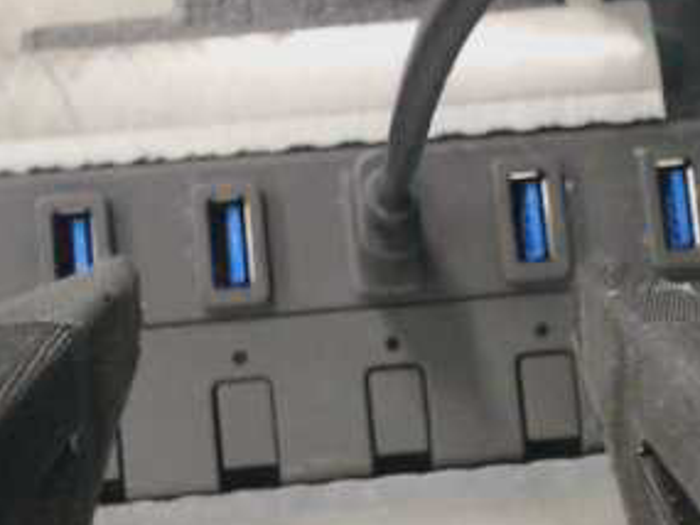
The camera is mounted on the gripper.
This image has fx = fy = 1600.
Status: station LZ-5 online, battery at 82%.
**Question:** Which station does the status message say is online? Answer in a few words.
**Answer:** Station LZ-5

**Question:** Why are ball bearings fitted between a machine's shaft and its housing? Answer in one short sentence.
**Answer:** They reduce friction so the shaft can turn smoothly.

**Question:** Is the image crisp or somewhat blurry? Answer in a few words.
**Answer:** Somewhat blurry

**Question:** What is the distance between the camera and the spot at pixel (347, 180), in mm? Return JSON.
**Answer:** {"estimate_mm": 221}

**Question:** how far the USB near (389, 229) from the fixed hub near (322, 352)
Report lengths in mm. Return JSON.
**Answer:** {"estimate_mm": 21}

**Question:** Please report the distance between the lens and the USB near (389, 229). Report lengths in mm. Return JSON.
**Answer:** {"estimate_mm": 208}

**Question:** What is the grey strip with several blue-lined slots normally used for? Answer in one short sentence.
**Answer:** It is used to connect several USB devices to a computer.

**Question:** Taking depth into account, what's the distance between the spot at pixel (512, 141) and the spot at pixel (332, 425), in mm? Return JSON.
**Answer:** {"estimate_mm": 47}

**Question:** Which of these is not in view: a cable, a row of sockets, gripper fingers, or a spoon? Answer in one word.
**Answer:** Spoon

